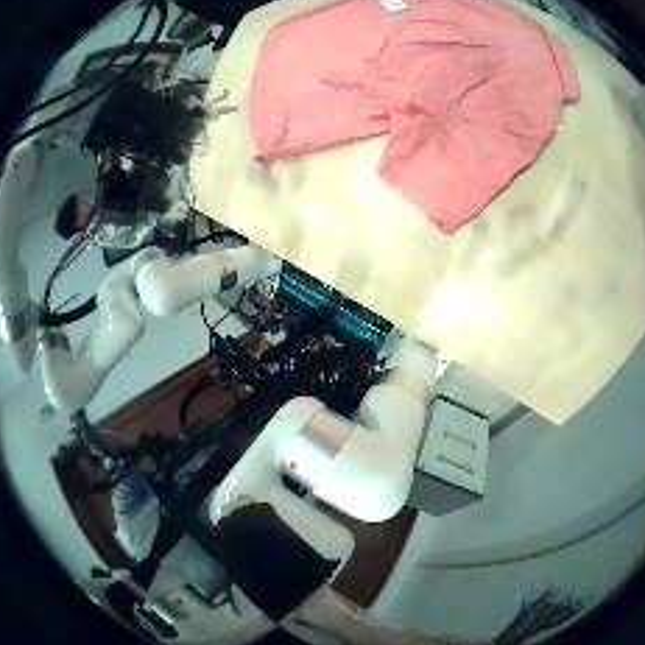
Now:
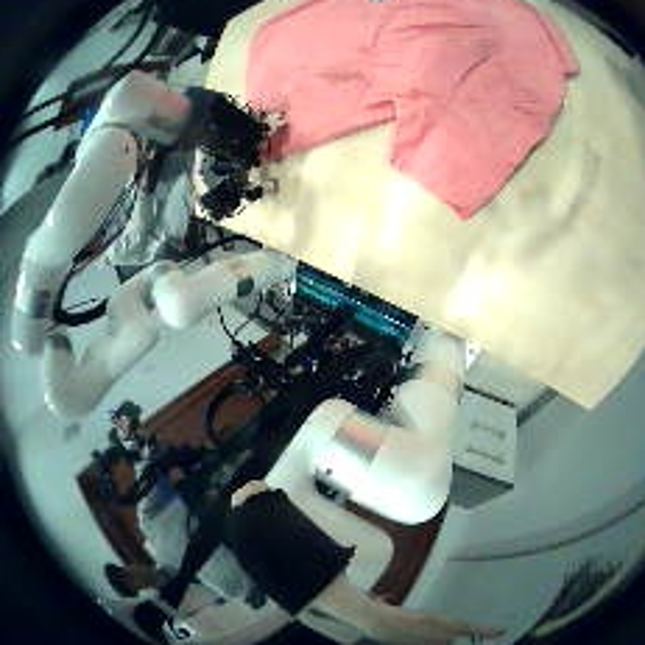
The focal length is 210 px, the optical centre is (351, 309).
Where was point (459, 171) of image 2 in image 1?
[444, 189]
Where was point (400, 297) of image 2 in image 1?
[376, 304]
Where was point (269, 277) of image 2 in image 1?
[253, 273]
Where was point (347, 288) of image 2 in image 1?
[328, 292]
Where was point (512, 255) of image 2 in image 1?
[489, 273]
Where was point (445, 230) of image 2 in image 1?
[425, 244]
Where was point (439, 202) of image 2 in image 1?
[423, 217]
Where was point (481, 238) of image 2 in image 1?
[460, 255]
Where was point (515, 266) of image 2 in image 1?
[491, 283]
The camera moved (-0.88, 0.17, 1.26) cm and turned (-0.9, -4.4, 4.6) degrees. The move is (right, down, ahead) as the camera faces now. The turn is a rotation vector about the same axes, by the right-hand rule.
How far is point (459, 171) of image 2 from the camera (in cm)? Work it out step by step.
Same point in image 1: (444, 189)
Lens distortion: too large to triangulate
Depth ≈ 23.2 cm
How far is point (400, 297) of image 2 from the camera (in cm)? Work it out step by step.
Same point in image 1: (376, 304)
Lens distortion: small
With the camera's turn undone = (376, 304) rotated by (0.9, 4.4, -4.6) degrees = (392, 298)
Shift in x = 392 - 400 = -8 px, too small to triangulate
Depth ≈ 36.9 cm
